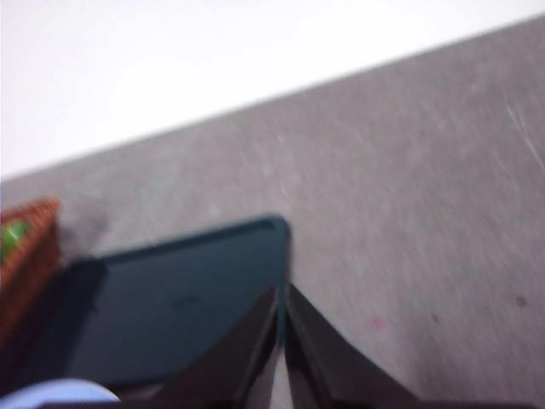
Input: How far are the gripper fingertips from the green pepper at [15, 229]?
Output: 39 cm
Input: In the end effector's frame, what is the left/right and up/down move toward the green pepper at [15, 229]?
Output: left 27 cm, down 10 cm
